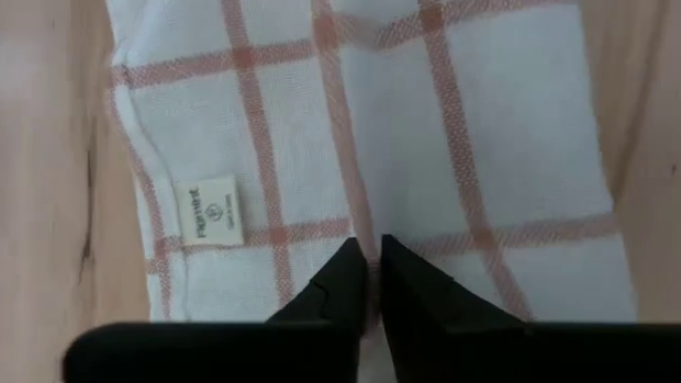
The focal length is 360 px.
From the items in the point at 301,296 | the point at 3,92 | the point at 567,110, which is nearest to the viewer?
the point at 301,296

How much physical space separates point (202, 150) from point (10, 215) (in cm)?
10.7

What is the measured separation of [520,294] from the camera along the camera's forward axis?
0.114 metres

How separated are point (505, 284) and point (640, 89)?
77 mm

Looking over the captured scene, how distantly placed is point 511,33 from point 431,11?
0.086 ft

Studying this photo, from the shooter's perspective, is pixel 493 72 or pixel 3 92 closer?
pixel 493 72

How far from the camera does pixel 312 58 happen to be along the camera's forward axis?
122mm

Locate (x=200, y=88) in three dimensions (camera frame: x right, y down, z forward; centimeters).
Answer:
(-5.1, -3.8, 13.0)

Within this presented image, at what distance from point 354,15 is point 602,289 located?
0.394 feet

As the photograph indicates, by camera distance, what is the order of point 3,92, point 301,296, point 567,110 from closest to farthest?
1. point 301,296
2. point 567,110
3. point 3,92

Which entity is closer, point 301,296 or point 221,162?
point 301,296

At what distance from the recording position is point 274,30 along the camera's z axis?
124mm

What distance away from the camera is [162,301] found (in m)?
0.136

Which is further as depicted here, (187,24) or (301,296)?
(187,24)

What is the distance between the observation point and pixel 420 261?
0.087 metres

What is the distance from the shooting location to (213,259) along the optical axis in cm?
13.1

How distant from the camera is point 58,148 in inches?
6.02

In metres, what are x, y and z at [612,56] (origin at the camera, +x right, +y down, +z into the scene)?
(0.089, -0.044, 0.116)

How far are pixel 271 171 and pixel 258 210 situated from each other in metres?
0.015

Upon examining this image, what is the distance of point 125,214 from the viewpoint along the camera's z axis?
15.0 centimetres

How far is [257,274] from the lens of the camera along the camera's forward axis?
0.422ft

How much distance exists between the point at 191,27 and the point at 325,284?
0.108 m

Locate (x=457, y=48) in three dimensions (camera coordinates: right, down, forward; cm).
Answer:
(3.8, -4.6, 11.5)
